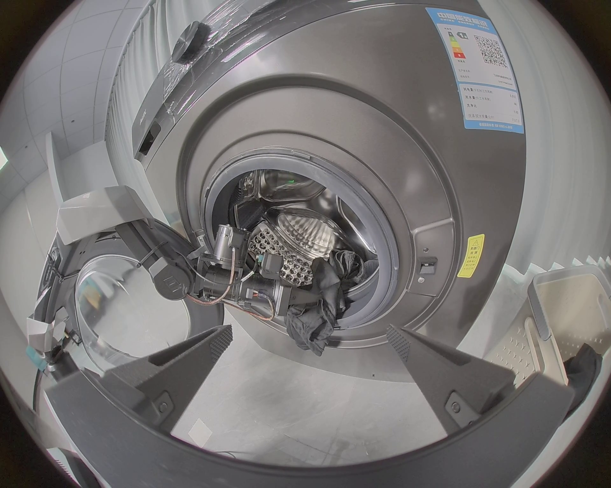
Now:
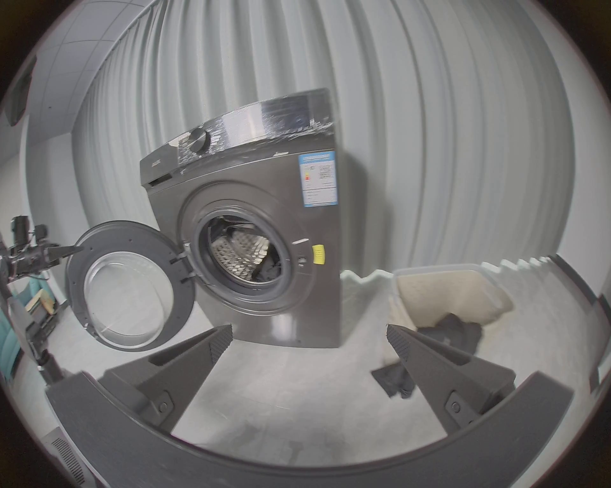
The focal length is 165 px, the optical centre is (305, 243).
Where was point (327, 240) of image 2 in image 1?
[497, 225]
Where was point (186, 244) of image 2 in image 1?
[200, 237]
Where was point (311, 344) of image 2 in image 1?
[387, 378]
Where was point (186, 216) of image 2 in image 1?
[190, 189]
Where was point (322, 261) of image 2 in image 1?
[470, 272]
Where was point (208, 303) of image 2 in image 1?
[244, 317]
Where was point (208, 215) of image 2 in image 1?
[221, 177]
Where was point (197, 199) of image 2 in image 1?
[199, 153]
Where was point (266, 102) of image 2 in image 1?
out of view
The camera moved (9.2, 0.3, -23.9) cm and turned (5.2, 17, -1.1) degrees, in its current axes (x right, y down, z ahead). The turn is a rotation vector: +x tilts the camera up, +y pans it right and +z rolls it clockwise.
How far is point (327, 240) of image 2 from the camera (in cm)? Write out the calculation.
In image 1: (497, 225)
Lens distortion: too large to triangulate
Estimated depth ≈ 38.6 cm
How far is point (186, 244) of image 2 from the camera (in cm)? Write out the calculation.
In image 1: (200, 237)
Lens distortion: too large to triangulate
Estimated depth ≈ 46.9 cm
